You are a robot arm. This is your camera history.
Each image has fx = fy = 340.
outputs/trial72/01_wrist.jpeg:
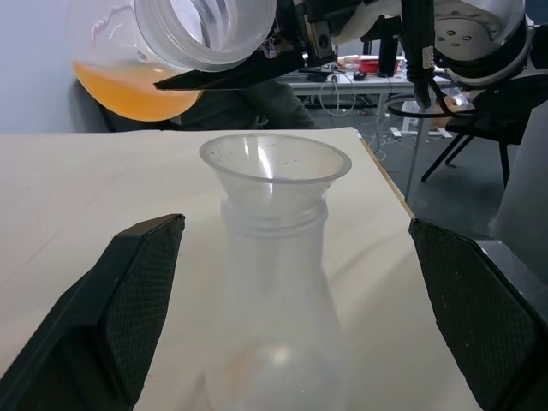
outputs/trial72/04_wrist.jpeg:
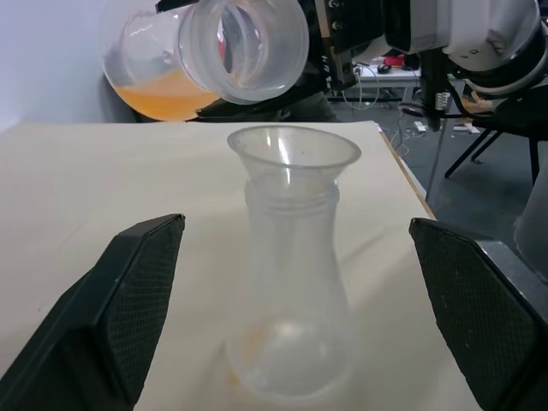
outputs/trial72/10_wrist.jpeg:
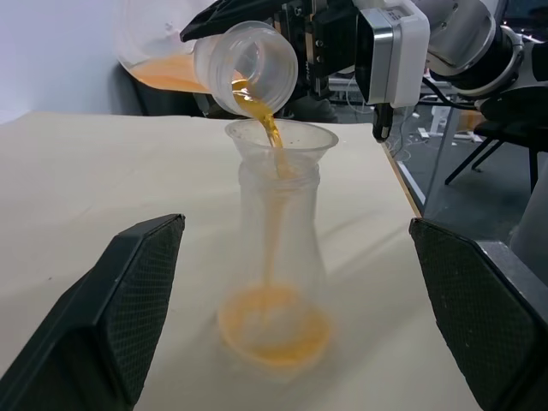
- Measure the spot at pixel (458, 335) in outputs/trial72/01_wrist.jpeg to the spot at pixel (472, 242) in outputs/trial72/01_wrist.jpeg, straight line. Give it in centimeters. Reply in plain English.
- The spot at pixel (458, 335) in outputs/trial72/01_wrist.jpeg and the spot at pixel (472, 242) in outputs/trial72/01_wrist.jpeg are 2.1 cm apart.
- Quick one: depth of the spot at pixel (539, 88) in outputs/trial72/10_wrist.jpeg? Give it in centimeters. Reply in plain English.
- Seen from the camera, the spot at pixel (539, 88) in outputs/trial72/10_wrist.jpeg lies at a depth of 29.2 cm.
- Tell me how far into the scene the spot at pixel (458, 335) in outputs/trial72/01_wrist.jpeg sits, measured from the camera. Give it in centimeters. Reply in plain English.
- Judging by eye, the spot at pixel (458, 335) in outputs/trial72/01_wrist.jpeg is 7.5 cm from the camera.
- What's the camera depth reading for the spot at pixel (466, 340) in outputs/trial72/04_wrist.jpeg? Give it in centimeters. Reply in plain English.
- Along the camera's viewing axis, the spot at pixel (466, 340) in outputs/trial72/04_wrist.jpeg is 7.3 cm out.
